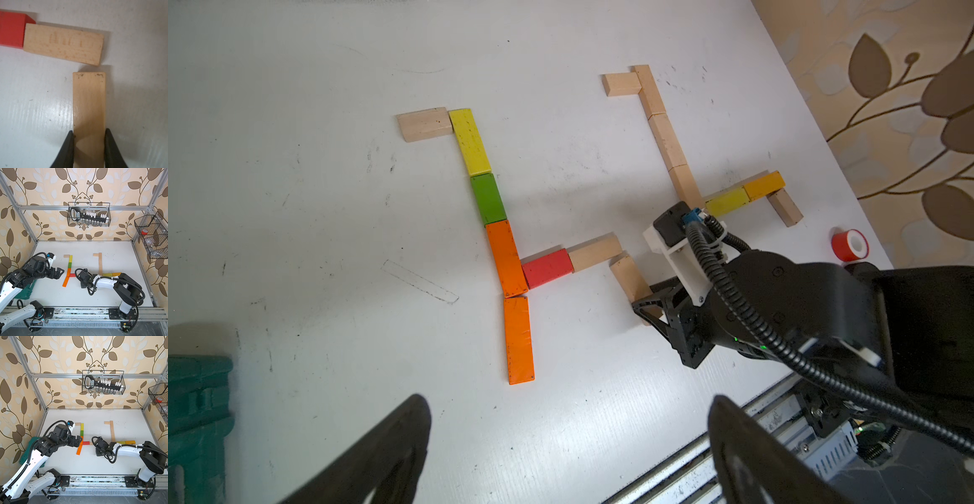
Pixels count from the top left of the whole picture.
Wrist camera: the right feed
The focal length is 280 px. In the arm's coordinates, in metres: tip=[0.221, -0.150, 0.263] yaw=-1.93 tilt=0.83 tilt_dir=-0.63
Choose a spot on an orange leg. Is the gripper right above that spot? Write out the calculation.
Orange leg: at (519, 341)
Going straight down, the gripper lands at: (511, 369)
Error right in the picture ≈ 0.007 m
Error up in the picture ≈ 0.028 m
Picture right, in the arm's axes = (cos(yaw), sin(yaw)) = (cos(-1.93), sin(-1.93)) = (-0.352, -0.936)
Picture up, in the arm's axes = (-sin(yaw), cos(yaw)) = (0.936, -0.352)
Move = error right × picture right + error up × picture up = 0.007 × (-0.352, -0.936) + 0.028 × (0.936, -0.352) = (0.024, -0.016) m
Goal = tip + move = (0.221, -0.150) + (0.024, -0.016) = (0.245, -0.166) m
Length of the move = √(0.024² + (-0.016)²) = 0.029 m
Lined up (within 0.02 m)? 0.029 ≥ 0.02, so no
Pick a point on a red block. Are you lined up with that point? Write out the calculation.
Red block: at (546, 267)
Going straight down, the gripper lands at: (511, 369)
Error right in the picture ≈ 0.037 m
Error up in the picture ≈ 0.110 m
Picture right, in the arm's axes = (cos(yaw), sin(yaw)) = (cos(-1.93), sin(-1.93)) = (-0.352, -0.936)
Picture up, in the arm's axes = (-sin(yaw), cos(yaw)) = (0.936, -0.352)
Move = error right × picture right + error up × picture up = 0.037 × (-0.352, -0.936) + 0.110 × (0.936, -0.352) = (0.090, -0.073) m
Goal = tip + move = (0.221, -0.150) + (0.090, -0.073) = (0.311, -0.223) m
Length of the move = √(0.090² + (-0.073)²) = 0.116 m
Lined up (within 0.02 m)? 0.116 ≥ 0.02, so no
